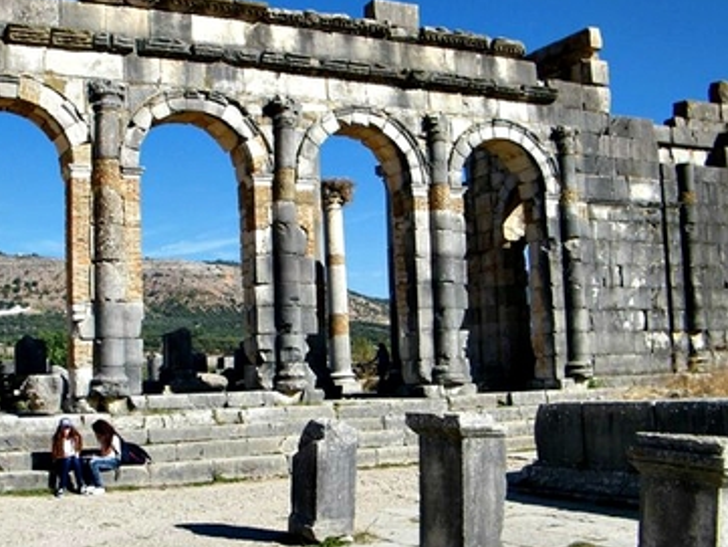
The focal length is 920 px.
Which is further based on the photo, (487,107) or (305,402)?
(487,107)

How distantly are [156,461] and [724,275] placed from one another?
487 inches

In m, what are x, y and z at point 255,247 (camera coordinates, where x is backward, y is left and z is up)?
(-14.51, 1.72, 0.41)

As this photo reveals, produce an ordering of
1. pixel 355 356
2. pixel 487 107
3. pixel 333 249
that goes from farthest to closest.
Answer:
pixel 355 356 → pixel 333 249 → pixel 487 107

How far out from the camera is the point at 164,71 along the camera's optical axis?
46.8 feet

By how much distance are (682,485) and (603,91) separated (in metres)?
14.9

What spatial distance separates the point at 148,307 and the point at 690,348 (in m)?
59.2

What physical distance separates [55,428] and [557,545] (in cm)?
708

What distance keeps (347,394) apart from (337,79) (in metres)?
5.40

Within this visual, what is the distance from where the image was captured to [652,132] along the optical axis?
18.9 meters

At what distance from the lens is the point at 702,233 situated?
18812 mm

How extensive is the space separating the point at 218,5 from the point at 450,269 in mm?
5804

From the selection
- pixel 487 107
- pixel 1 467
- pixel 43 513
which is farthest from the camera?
pixel 487 107

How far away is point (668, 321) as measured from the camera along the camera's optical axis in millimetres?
18253

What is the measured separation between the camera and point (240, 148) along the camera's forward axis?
14869mm

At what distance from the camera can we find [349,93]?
51.4 ft

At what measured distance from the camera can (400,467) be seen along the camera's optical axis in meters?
12.7

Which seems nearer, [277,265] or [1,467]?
[1,467]

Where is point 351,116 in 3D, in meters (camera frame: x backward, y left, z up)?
(-15.56, 0.22, 2.62)

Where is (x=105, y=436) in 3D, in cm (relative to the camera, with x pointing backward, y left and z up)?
(-1101, 316, -200)

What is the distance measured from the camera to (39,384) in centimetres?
1351

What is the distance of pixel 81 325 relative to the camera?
1319cm

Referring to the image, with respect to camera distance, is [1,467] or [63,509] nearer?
[63,509]
